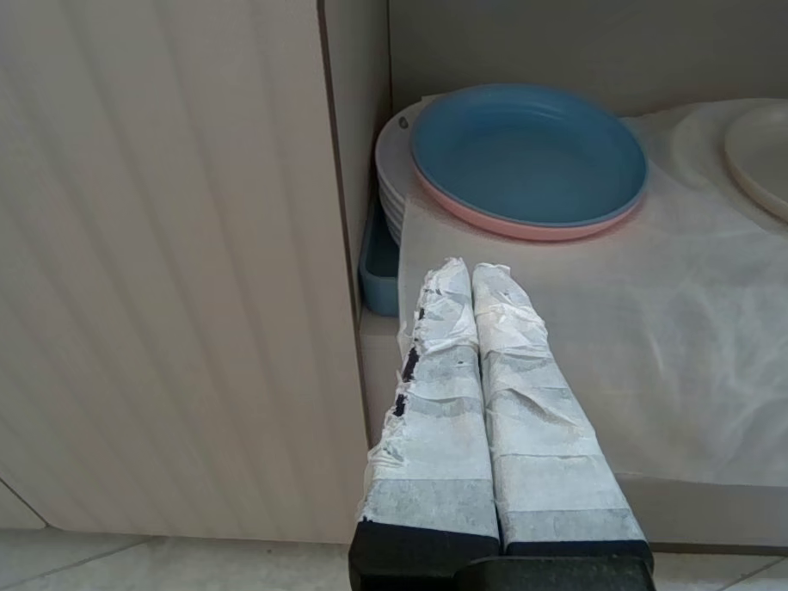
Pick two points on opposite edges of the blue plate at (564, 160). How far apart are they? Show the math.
True size: about 18.9 cm
Endpoints: (412, 135), (647, 174)
Size in pixels = sqrt((647 - 412)^2 + (174 - 135)^2) = 238 px
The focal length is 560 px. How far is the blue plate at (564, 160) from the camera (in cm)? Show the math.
Distance from the camera = focal length * true size / size in pixels = 560 * 18.9 / 238 = 44.5 cm
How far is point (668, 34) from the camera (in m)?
0.585
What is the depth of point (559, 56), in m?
0.608
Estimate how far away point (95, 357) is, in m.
0.418
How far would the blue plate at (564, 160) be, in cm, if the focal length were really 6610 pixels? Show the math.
Distance from the camera = focal length * true size / size in pixels = 6610 * 18.9 / 238 = 524.9 cm
